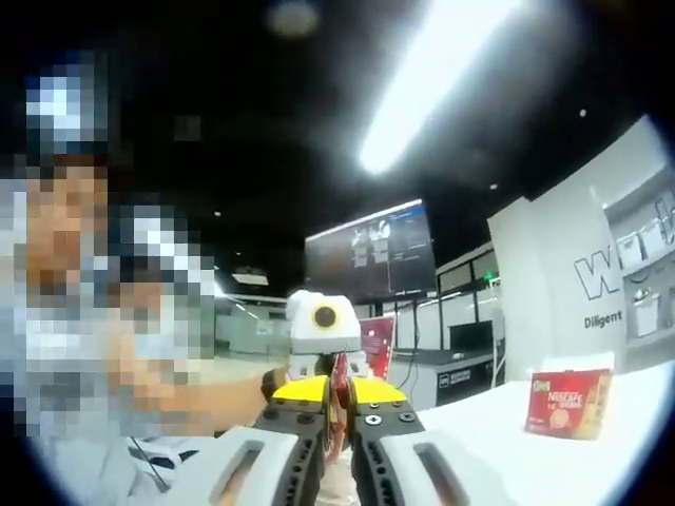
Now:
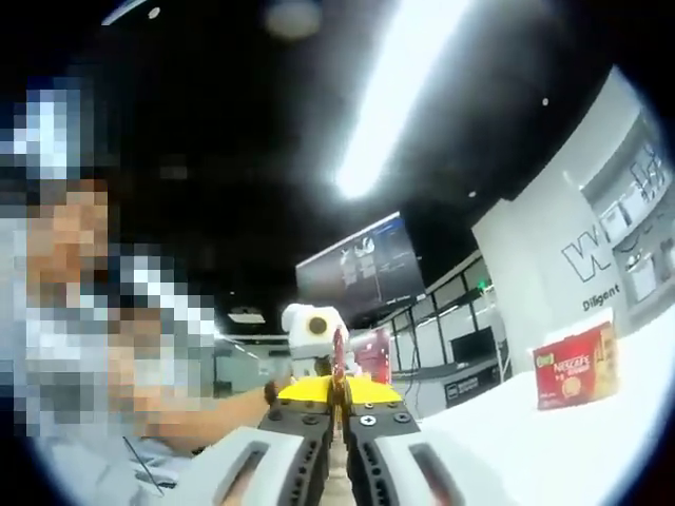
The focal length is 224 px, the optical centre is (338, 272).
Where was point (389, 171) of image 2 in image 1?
[412, 149]
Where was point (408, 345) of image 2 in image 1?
[408, 324]
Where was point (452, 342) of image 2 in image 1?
[451, 328]
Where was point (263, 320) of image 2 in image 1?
[266, 283]
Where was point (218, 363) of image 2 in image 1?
[218, 321]
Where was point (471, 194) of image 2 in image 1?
[493, 186]
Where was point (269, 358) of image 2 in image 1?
[269, 320]
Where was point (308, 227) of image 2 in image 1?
[321, 198]
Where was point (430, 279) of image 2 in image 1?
[440, 262]
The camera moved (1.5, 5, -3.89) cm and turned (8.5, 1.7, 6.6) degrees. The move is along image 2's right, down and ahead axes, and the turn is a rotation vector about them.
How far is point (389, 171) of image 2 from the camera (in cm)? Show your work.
In image 1: (412, 149)
Lens distortion: too large to triangulate
Depth ≈ 192.2 cm
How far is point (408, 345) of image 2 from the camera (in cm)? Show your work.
In image 1: (408, 324)
Lens distortion: small
With the camera's turn undone = (408, 324) rotated by (-8.5, -1.7, -6.6) degrees = (411, 351)
Disparity in y = 351 − 345 = 6 px, too small to triangulate
Depth ≈ 461.3 cm
